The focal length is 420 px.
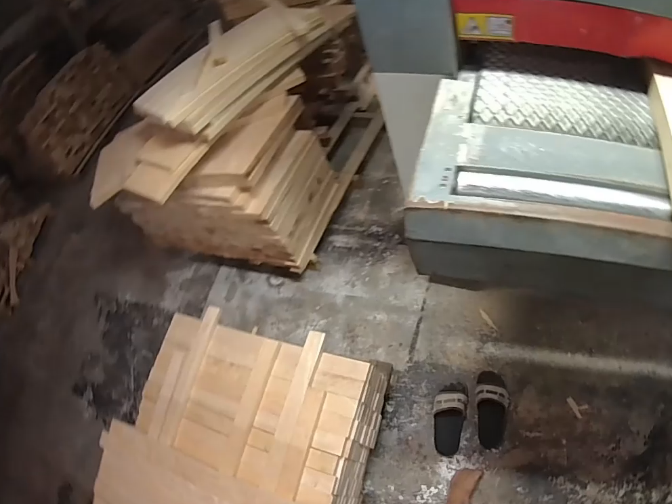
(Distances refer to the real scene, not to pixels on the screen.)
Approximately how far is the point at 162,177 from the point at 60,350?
1710 millimetres

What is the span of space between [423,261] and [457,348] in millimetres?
877

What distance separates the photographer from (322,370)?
123.0 centimetres

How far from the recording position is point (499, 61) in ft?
2.55

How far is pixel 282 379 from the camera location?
124.0 centimetres

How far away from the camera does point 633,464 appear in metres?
0.98

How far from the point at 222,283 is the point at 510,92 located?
160.8cm

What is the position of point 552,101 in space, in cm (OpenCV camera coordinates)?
(37.9, -29.4, 66.5)

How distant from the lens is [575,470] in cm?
104.6

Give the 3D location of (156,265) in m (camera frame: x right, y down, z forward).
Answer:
(-0.999, 0.044, 2.152)

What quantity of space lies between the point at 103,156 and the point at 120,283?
780 millimetres

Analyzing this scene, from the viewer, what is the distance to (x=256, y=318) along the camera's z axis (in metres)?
1.80

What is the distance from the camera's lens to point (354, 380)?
3.851 ft

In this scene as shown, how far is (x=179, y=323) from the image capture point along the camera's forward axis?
4.908 ft

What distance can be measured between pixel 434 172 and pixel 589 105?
1.100 ft

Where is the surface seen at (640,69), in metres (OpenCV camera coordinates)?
(0.583, -0.411, 0.631)

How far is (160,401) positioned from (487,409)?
1.17 meters

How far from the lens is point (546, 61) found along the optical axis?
73.4cm
